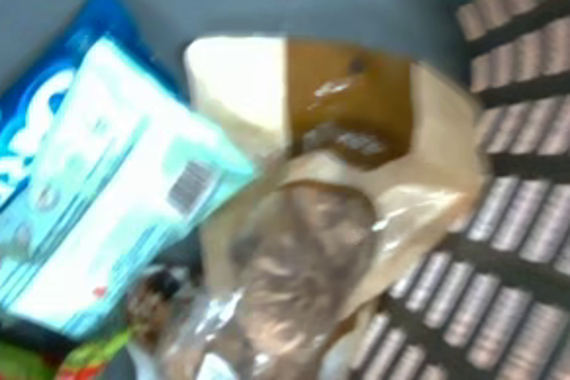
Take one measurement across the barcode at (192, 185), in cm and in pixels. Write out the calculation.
Physical size: about 2.5 cm
Endpoints: (176, 211), (206, 165)
Size in the image = sqrt((206 - 176)^2 + (211 - 165)^2) = 55 px
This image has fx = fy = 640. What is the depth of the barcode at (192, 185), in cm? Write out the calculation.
Distance = focal length * physical size / size in the image = 640 * 2.5 / 55 = 29.1 cm
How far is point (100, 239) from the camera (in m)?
0.280
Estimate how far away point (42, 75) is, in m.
0.273
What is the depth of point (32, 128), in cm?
27.1
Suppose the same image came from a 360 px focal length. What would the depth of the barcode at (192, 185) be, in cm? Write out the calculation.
Distance = focal length * physical size / size in the image = 360 * 2.5 / 55 = 16.4 cm
